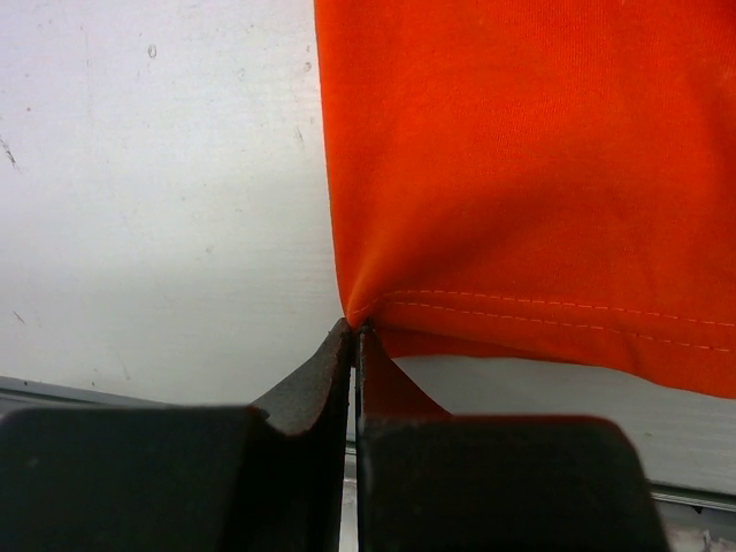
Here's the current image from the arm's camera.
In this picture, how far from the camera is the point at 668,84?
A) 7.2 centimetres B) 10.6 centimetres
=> B
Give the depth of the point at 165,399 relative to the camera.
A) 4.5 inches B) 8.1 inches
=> B
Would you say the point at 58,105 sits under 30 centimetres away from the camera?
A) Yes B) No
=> A
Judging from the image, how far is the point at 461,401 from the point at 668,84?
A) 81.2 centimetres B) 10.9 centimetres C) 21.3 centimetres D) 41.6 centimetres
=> B
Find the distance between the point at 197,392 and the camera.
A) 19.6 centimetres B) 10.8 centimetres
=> A
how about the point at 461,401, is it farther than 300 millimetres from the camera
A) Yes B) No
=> B
